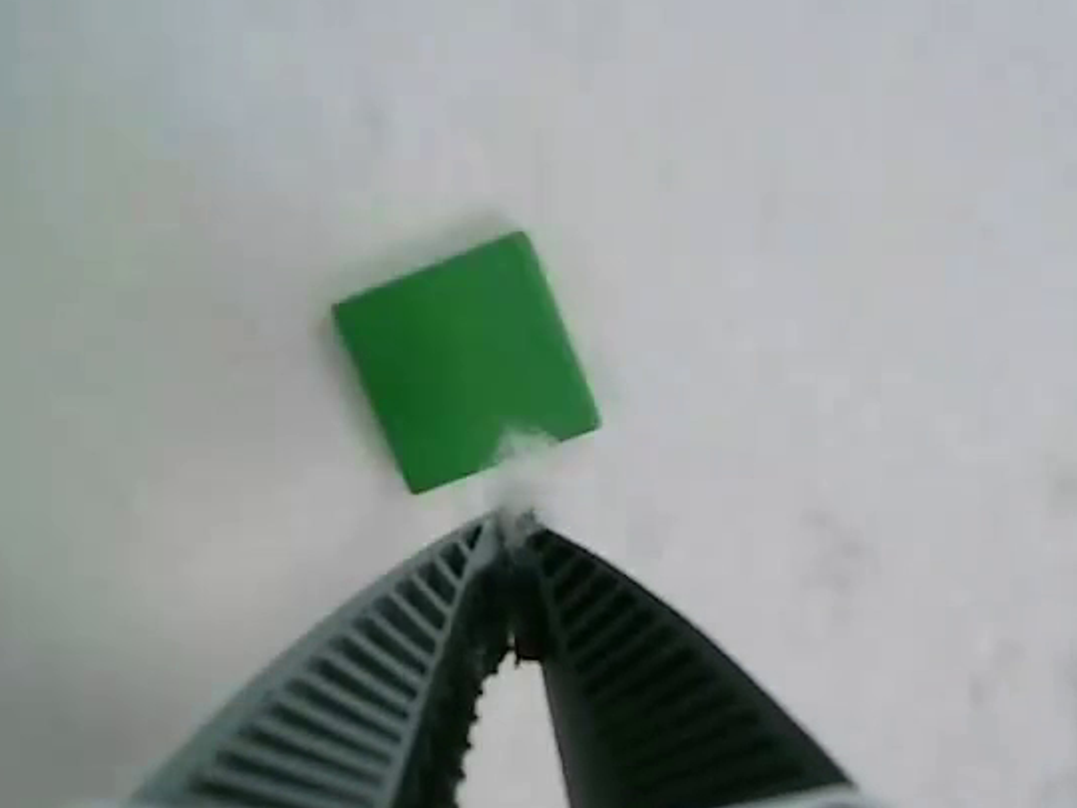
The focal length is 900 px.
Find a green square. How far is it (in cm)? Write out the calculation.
Pixel: (465, 362)
Edge pixels: (368, 405), (565, 326)
Size in the image = √((565 − 368)² + (405 − 326)²) = 212 px
Physical size ≈ 3.8 cm
Distance from the camera = focal length × physical size ÷ size in the image = 900 × 3.8 ÷ 212 = 16.1 cm
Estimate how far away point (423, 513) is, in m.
0.16
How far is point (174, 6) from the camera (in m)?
0.15
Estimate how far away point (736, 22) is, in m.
0.15
